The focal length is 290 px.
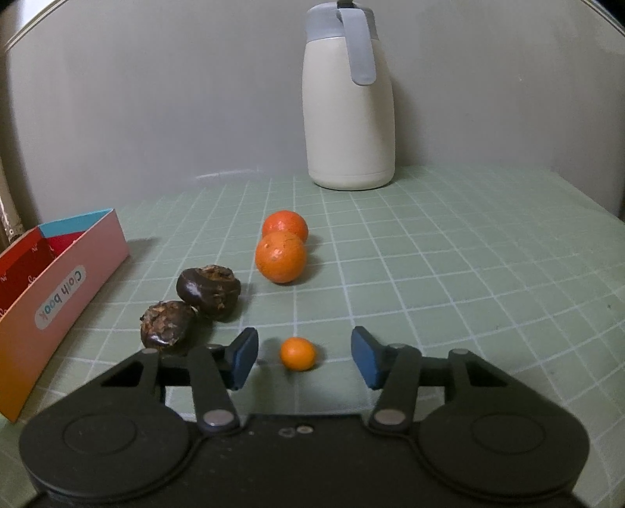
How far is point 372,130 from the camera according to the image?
0.346 meters

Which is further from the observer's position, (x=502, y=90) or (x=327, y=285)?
(x=502, y=90)

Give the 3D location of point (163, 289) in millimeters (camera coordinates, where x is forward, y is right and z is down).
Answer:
(242, -129, 21)

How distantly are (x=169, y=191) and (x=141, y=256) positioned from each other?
0.930 feet

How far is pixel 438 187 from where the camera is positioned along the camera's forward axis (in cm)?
39.0

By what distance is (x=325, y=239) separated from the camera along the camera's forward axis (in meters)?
0.289

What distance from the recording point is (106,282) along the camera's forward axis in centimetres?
26.0

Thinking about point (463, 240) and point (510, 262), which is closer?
point (510, 262)

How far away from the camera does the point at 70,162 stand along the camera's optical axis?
477 millimetres

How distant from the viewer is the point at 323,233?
0.300m

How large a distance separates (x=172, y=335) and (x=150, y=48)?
1.761 feet

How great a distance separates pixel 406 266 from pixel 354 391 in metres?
0.128

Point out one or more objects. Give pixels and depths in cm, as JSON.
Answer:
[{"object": "small orange fruit", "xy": [297, 354], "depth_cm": 15.4}, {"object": "green tabletop", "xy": [449, 274], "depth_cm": 22.2}]

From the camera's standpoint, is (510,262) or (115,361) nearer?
(115,361)

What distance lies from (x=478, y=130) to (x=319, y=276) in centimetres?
48.4

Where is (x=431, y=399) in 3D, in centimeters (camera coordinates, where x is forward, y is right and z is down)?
(13.3, 6.7, 7.0)

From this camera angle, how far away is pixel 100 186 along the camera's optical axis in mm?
515

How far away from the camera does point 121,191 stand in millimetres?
524
